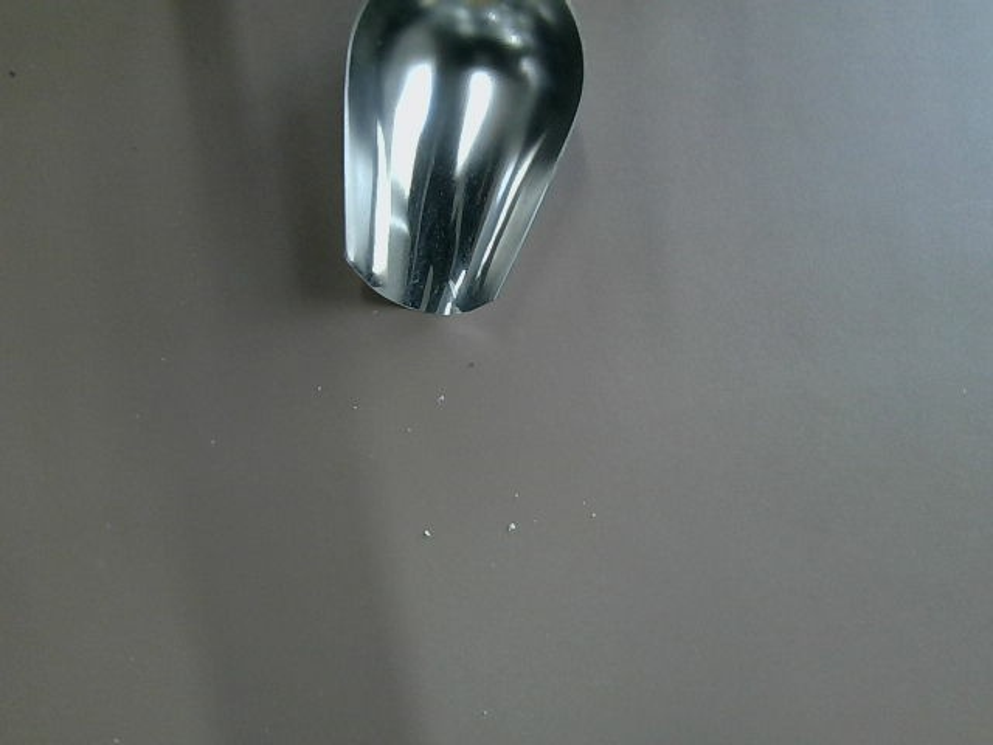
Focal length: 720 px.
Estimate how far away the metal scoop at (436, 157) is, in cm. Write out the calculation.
Physical size ≈ 9.0 cm
Endpoints: (345, 157), (557, 157)
Size in pixels = 557 − 345 = 212 px
Depth = focal length × physical size ÷ size in pixels = 720 × 9.0 ÷ 212 = 30.6 cm
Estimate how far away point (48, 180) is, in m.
0.326
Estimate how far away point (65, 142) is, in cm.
32.6
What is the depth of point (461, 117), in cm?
30.7
